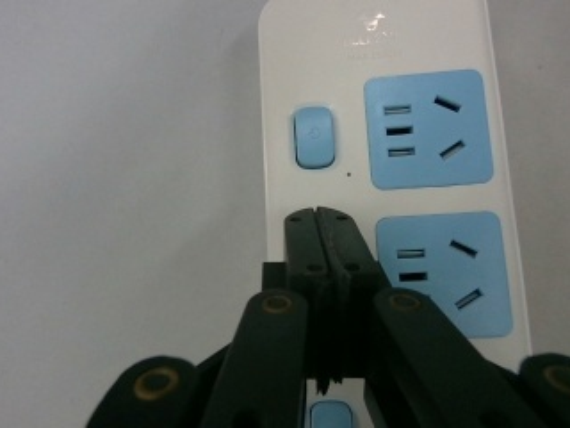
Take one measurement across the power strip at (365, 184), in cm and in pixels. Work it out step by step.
True size ≈ 6.8 cm
Endpoints: (267, 189), (509, 179)
Size in pixels = √((509 − 267)² + (189 − 179)²) = 242 px
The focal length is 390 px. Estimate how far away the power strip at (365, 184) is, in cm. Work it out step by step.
Distance from the camera = focal length × true size ÷ size in pixels = 390 × 6.8 ÷ 242 = 11.0 cm
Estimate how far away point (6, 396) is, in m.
0.142
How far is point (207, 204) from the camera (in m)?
0.144
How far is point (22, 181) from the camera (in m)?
0.154
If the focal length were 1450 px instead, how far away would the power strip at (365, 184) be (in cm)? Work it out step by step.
Distance from the camera = focal length × true size ÷ size in pixels = 1450 × 6.8 ÷ 242 = 40.7 cm
